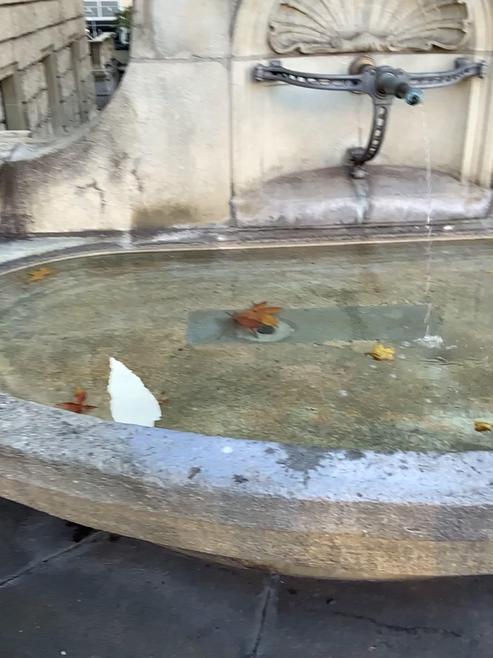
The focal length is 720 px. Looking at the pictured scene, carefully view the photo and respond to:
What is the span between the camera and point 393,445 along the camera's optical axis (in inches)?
91.5

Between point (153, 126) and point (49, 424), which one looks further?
point (153, 126)

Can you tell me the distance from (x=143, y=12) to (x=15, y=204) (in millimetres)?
750

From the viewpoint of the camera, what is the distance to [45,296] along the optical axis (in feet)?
7.80

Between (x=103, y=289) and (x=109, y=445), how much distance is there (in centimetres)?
120

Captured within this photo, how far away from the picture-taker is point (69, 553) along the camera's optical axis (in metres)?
2.18

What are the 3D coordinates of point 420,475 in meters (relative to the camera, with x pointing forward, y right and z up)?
(1.27, 0.31, -0.26)

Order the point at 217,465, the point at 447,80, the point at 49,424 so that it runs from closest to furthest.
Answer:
1. the point at 217,465
2. the point at 49,424
3. the point at 447,80

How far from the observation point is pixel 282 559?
4.71 feet

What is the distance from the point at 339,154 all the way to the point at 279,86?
331mm

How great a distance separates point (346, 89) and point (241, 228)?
58 centimetres

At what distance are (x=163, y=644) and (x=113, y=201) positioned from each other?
139cm

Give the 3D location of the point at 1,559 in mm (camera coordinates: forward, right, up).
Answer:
(2162, -733, -691)

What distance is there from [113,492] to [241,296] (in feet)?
4.38

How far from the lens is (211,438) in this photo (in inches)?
54.7

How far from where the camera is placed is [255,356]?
280 cm

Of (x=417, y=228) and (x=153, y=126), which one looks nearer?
(x=153, y=126)

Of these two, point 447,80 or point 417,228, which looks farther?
point 417,228

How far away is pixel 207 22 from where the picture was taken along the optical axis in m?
2.20

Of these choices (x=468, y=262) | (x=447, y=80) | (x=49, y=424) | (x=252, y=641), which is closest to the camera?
(x=49, y=424)

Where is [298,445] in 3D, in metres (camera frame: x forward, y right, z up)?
(2.28, 0.17, -0.37)

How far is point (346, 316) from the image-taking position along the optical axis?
2704mm

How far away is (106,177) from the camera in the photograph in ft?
7.85
